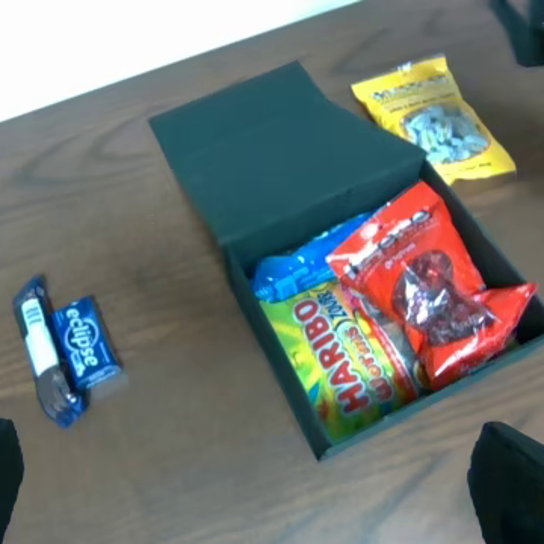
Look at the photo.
Q1. Along the gripper's forward direction, how far do the fingertips have left to the blue Eclipse gum pack at <80, 330>? I need it in cm.
A1. Around 30.5cm forward.

Q2. Along the gripper's forward direction, how far do the fingertips have left to the lid at <269, 150>? I need it in cm.
A2. Around 44.6cm forward.

Q3. Relative to the gripper, how far over to the left or right is the lid at <269, 150>? I need it in cm.
A3. 3.0cm to the right.

